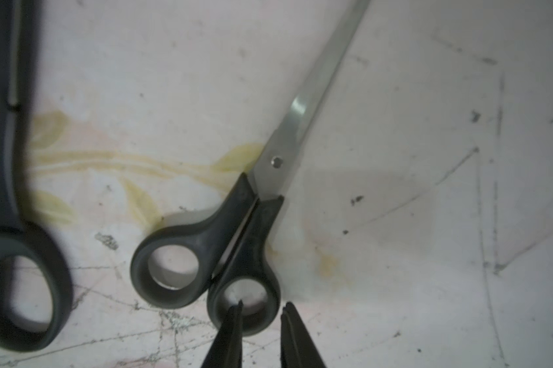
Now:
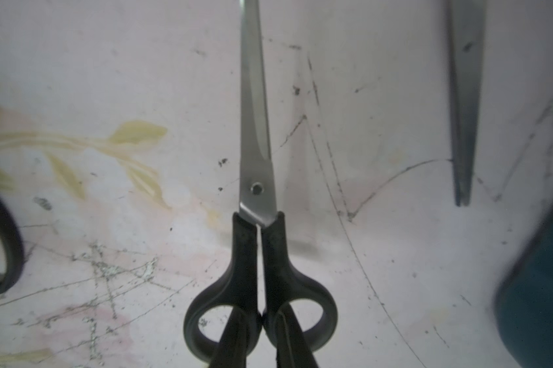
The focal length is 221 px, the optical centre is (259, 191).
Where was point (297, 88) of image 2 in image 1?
[477, 113]
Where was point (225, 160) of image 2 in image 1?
[360, 197]
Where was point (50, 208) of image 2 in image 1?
[115, 247]
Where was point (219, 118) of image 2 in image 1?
[365, 146]
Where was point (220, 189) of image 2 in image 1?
[345, 232]
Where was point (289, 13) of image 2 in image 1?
[494, 15]
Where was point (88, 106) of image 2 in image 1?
[192, 122]
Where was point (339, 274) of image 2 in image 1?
[465, 332]
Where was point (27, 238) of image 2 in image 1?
[80, 282]
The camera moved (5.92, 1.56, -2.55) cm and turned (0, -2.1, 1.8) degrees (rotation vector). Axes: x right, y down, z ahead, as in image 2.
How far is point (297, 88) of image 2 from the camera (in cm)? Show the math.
Match in image 1: (477, 113)
Lens distortion: small, but non-square pixels can throw off triangulation
Depth by eye ~ 9.8 cm
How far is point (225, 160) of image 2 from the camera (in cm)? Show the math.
Match in image 1: (360, 197)
Lens distortion: small
Without the rotation = (360, 197) rotated by (0, 2.1, -1.8) degrees = (370, 194)
Shift in x = 370 - 225 = 145 px
Pixels from centre = 370 - 259 = 111 px
Depth = (focal length * move right - pixels from centre * move ahead) / shift = (221 * 5.92 - 111 * (-2.55)) / 145 = (1308.32 - (-283.05)) / 145 = 1591.37 / 145 = 11.0 cm
